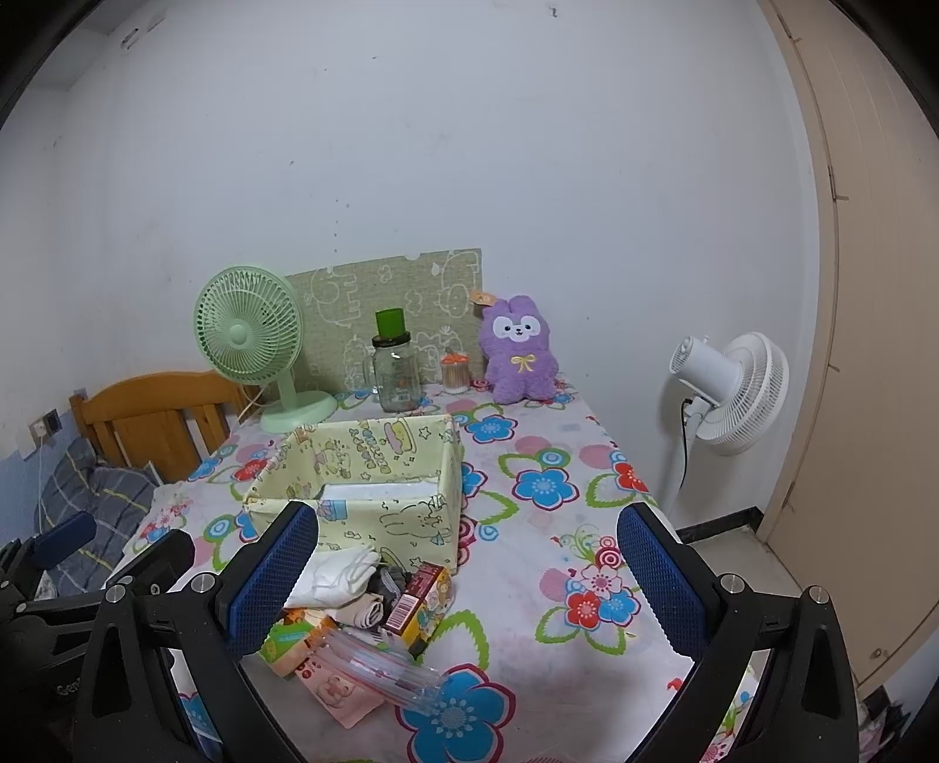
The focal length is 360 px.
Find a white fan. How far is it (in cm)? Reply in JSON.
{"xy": [741, 385], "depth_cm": 58.6}
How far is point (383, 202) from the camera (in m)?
0.64
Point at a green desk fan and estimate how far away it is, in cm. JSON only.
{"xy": [249, 318], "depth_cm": 49.6}
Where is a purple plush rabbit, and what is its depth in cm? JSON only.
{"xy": [513, 335], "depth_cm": 65.4}
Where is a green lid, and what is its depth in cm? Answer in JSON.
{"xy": [389, 318], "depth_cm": 60.9}
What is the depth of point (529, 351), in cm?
64.6
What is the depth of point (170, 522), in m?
0.38
